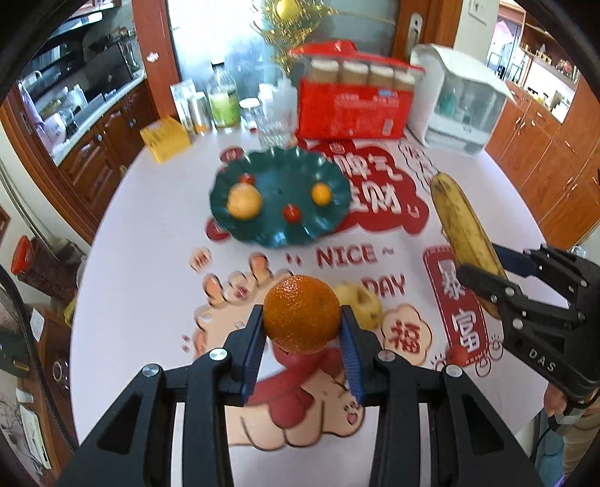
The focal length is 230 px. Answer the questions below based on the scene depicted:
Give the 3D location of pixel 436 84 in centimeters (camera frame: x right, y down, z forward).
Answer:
(32.1, -39.6, 35.6)

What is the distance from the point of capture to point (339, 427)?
219 mm

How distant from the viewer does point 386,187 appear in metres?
0.421

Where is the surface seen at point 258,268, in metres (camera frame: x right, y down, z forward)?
(-0.057, 0.020, 0.326)

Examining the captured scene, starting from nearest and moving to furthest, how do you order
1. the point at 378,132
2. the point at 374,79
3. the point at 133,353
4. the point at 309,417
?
the point at 309,417 < the point at 133,353 < the point at 374,79 < the point at 378,132

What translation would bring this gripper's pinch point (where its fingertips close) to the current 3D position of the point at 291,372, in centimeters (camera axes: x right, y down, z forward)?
(-0.9, 11.0, 12.4)

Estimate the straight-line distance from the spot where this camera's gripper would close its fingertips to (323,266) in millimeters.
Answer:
203

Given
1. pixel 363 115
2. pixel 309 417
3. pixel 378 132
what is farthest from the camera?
pixel 378 132

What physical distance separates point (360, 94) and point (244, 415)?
0.589 m

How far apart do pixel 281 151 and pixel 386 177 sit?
22.2 cm

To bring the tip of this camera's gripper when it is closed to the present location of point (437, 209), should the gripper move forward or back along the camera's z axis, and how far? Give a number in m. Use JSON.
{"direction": "forward", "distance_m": 0.034}

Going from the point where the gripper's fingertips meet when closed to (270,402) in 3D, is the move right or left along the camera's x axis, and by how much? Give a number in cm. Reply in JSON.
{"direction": "left", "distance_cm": 3.4}

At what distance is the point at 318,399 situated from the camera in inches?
9.35

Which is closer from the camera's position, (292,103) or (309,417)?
(309,417)

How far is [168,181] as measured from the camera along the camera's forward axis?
1.390 ft

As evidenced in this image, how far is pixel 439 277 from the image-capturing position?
32.2 cm

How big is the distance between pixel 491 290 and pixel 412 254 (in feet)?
0.775

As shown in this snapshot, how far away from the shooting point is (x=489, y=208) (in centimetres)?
41.5

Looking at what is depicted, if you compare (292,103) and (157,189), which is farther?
(292,103)

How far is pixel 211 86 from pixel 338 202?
41.7 centimetres

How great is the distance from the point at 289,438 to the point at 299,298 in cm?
23.0

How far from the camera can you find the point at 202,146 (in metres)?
0.488

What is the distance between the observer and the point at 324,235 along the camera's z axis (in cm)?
35.7

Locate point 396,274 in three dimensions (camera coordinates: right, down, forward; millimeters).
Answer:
(147, 31, 325)

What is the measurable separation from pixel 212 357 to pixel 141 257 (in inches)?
13.90

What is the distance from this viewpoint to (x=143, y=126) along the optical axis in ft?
4.499

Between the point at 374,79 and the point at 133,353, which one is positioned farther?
the point at 374,79
